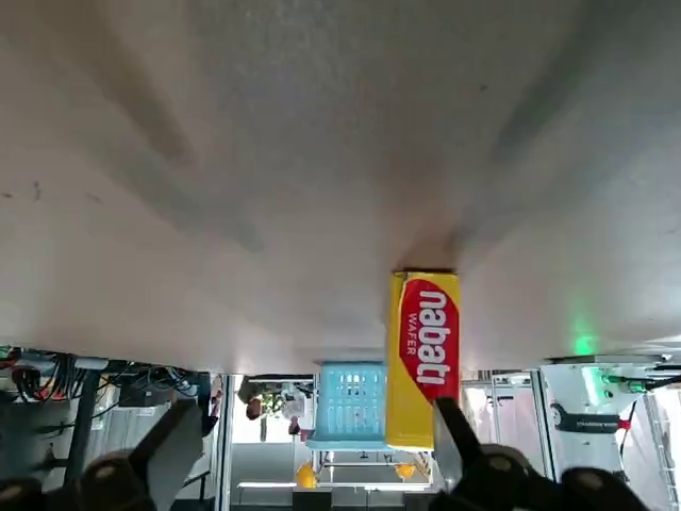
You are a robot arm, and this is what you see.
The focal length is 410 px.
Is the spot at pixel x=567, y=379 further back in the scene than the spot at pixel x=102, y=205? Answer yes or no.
yes
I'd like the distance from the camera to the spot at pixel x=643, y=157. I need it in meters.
0.118 meters
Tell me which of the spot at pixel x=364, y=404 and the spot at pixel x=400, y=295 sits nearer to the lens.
the spot at pixel x=400, y=295
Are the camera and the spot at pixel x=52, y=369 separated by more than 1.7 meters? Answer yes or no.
no
